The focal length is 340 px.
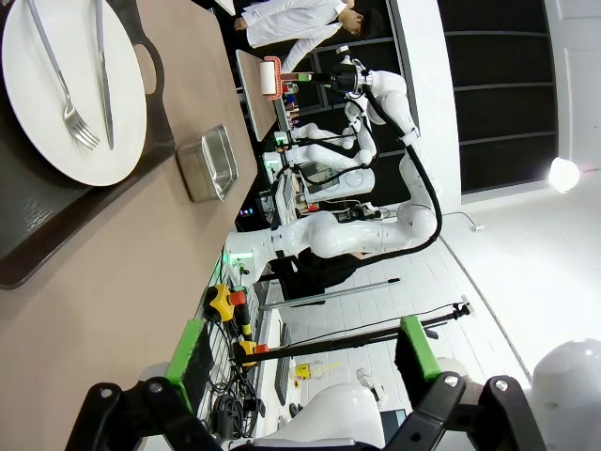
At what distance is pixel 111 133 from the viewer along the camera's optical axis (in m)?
0.35

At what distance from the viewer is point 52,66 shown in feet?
0.79

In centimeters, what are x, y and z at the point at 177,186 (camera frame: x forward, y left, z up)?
(54.7, 20.5, 7.4)

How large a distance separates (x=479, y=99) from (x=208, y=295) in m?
4.83

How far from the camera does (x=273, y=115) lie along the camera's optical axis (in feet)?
9.52

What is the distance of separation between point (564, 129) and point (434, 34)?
263.3 cm

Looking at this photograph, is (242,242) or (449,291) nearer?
(242,242)

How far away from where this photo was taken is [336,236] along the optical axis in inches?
42.76

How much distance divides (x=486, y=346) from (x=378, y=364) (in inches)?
41.23

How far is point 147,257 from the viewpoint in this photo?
413 millimetres

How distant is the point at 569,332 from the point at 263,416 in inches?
121.65

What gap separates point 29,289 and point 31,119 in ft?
0.46

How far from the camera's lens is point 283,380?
1300 mm

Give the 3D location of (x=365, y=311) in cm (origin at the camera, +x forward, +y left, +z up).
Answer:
(371.3, -74.0, -90.4)

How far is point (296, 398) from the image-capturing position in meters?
1.51

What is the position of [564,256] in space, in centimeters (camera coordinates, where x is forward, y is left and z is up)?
(323.9, -319.9, -30.4)

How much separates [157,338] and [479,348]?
3142 mm

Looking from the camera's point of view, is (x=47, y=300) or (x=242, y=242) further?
(x=242, y=242)

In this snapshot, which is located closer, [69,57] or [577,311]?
[69,57]

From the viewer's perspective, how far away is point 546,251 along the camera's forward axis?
11.276ft

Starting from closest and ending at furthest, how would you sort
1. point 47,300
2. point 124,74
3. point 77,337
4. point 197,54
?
1. point 47,300
2. point 77,337
3. point 124,74
4. point 197,54

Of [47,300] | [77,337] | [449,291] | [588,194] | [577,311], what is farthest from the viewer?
[588,194]

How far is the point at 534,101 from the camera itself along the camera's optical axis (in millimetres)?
4124
